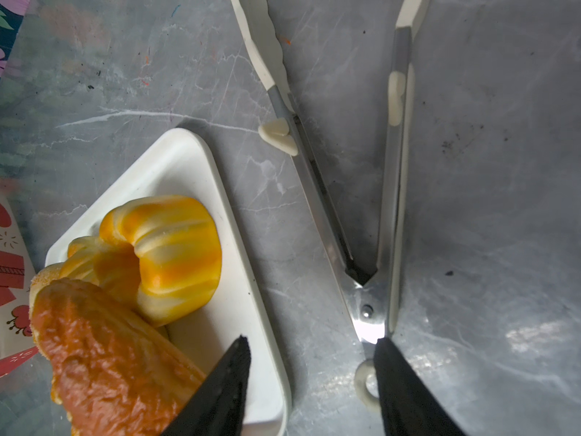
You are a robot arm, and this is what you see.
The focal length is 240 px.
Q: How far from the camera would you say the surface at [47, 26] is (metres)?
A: Roughly 0.326 metres.
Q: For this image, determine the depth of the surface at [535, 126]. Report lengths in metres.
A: Roughly 0.095 metres.
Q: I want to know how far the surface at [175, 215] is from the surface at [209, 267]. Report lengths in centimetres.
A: Roughly 4.1 centimetres.
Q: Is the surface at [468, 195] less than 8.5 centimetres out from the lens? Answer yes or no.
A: No.
